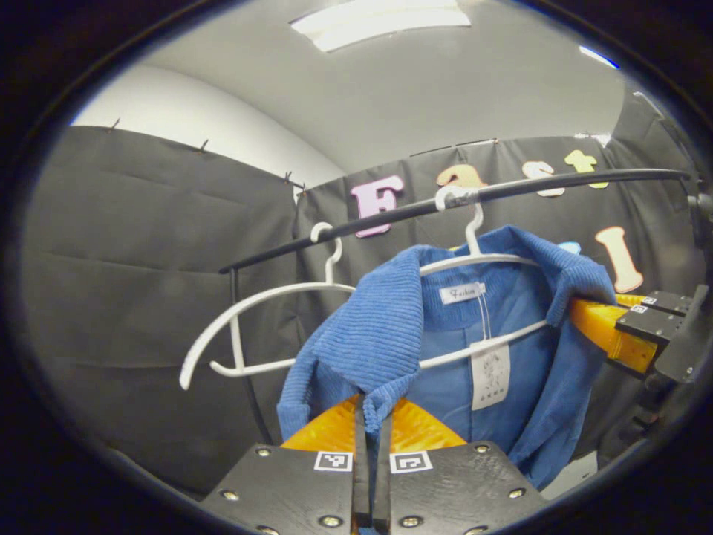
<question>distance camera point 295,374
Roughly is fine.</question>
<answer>15 cm</answer>
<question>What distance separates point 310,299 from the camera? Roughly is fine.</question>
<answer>112 cm</answer>
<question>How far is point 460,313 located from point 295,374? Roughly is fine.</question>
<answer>17 cm</answer>
